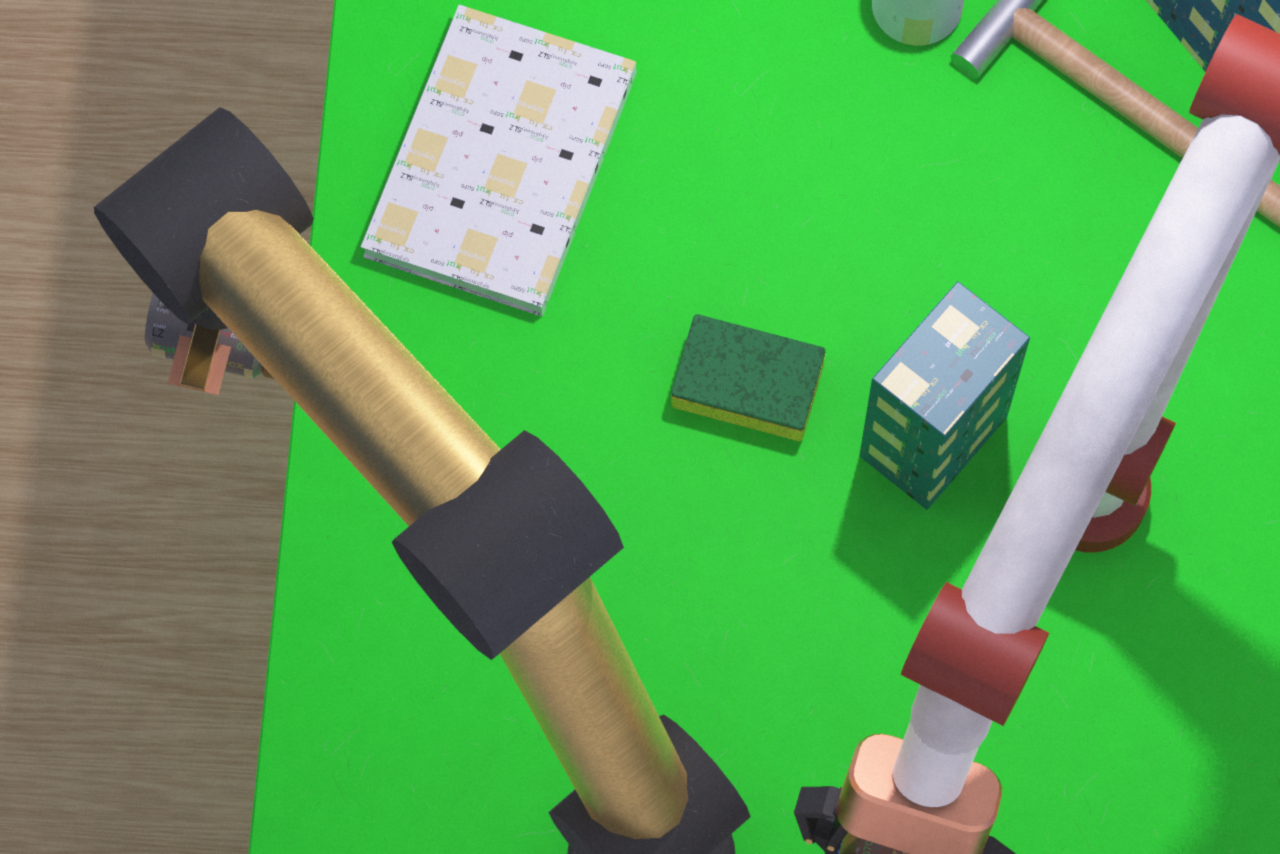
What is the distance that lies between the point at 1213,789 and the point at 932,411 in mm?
351

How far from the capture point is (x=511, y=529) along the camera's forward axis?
6.260 ft

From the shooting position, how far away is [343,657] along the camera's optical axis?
2466 millimetres

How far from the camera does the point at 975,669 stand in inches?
80.92

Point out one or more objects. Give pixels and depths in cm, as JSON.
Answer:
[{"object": "box", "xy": [942, 395], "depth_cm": 233.4}, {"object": "sponge", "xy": [748, 377], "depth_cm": 249.4}]

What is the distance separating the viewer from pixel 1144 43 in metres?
2.606

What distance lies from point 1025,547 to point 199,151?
0.544 metres

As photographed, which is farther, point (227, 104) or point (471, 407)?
point (227, 104)

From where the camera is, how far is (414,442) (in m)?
1.947

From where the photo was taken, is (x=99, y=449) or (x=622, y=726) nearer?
(x=622, y=726)

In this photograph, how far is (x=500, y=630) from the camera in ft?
6.281

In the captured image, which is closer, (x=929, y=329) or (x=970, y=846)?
(x=970, y=846)

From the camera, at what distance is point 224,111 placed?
2.051 meters

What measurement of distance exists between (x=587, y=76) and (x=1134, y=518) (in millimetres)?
527

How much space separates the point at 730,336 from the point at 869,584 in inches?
8.14

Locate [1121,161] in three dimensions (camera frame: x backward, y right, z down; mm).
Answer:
(-2576, 361, -199)

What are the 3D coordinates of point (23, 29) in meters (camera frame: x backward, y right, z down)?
(-3.409, -0.611, -0.394)

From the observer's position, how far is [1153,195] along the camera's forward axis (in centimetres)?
256.8
